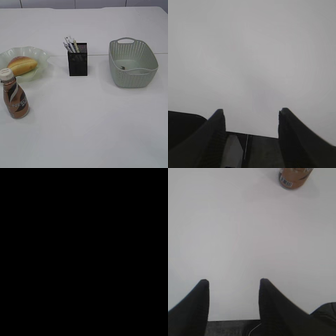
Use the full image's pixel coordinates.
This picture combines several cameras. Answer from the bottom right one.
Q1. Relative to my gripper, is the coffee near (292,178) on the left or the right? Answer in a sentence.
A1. Relative to the end effector, the coffee near (292,178) falls on the right.

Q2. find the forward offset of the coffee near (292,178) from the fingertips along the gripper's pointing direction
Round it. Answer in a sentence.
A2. The gripper's remaining advance to be level with the coffee near (292,178) is 25 centimetres.

